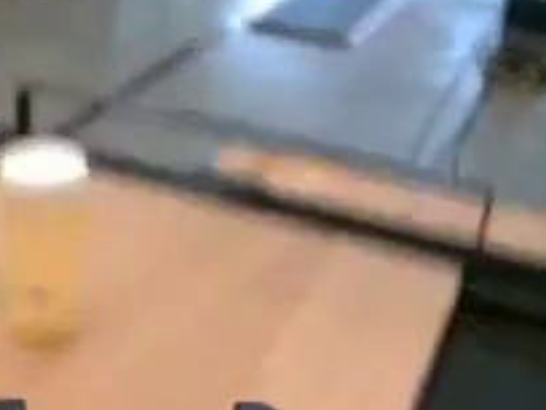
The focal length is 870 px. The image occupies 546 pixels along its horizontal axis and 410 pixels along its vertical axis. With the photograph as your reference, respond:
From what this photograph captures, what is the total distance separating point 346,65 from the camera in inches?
141.94

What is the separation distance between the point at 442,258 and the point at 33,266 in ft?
1.40

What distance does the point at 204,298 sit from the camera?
0.31m

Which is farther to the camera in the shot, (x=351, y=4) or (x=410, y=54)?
(x=351, y=4)

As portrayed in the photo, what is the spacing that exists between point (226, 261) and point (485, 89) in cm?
329.8

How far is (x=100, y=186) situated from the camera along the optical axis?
37.8 cm

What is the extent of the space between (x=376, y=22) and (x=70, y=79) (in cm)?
149.8

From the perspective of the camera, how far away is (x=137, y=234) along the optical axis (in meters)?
0.35

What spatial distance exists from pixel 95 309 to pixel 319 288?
8.4 cm

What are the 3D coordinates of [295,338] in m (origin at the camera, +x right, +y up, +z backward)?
(0.006, -0.045, -0.297)

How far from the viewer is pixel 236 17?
4.04 m

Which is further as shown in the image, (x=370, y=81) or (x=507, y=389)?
(x=370, y=81)

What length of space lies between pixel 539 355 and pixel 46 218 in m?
0.40

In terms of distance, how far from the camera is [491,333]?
0.58 metres

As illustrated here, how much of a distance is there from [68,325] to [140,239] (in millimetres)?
72

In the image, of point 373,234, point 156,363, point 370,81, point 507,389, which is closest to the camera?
point 156,363

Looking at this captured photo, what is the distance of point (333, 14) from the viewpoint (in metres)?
4.17

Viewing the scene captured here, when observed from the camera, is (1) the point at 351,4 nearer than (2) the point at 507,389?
No

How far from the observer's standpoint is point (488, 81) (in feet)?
11.74

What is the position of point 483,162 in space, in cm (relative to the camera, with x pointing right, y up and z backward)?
(61.5, 12.0, -293.2)

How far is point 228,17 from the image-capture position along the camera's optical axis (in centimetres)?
403.4

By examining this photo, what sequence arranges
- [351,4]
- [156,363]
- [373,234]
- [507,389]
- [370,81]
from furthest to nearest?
[351,4]
[370,81]
[373,234]
[507,389]
[156,363]

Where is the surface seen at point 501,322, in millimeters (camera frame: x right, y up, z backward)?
(139, -76, -594)
